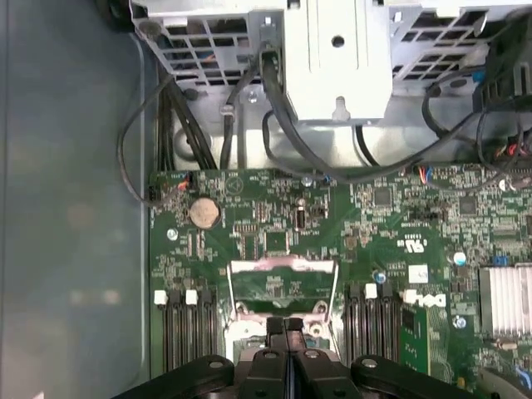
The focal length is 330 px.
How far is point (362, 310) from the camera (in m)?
0.220
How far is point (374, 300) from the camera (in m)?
0.219
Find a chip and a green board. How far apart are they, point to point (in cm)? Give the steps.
Chip: pixel (381, 194), depth ≈ 22.7 cm
Green board: pixel (278, 245), depth ≈ 22.7 cm
Difference in the image plane ≈ 7.9 cm
Depth difference = 22.7 − 22.7 = 0.0 cm
Total distance = √(difference in the image plane² + depth difference²) = √(7.9² + 0.0²) = 7.9 cm
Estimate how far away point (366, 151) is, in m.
0.232
